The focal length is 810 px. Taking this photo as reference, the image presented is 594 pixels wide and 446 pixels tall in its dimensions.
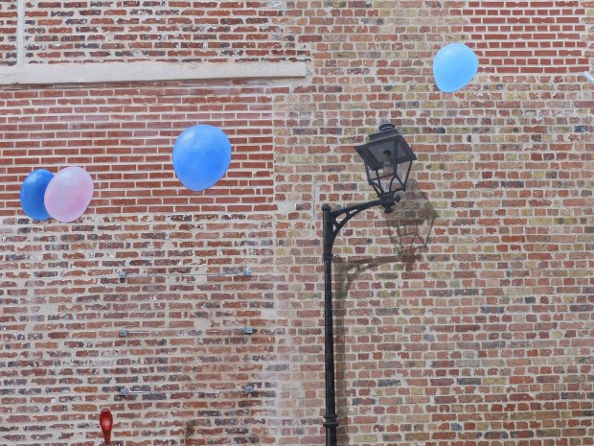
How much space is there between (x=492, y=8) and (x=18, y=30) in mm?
4140

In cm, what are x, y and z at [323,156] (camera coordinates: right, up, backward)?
(23, 57, -701)

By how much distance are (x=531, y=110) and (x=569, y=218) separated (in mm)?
995

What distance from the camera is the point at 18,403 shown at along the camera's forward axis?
22.3 feet

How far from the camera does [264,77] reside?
7095mm

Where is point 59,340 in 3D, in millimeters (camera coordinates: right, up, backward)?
(-1987, -983, -6846)

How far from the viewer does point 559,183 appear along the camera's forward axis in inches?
273

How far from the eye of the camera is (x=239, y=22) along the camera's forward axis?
718 cm

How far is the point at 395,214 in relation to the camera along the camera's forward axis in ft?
22.8

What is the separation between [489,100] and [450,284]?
1649 millimetres

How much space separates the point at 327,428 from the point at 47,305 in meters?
2.57

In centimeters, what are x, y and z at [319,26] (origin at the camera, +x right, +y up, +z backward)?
(20, 172, -716)

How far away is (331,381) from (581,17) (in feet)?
12.7

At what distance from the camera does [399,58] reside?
23.4 ft

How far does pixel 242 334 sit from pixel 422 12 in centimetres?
322

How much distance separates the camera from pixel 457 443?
667cm

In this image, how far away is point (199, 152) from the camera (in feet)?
22.7

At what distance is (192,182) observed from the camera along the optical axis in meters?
6.96
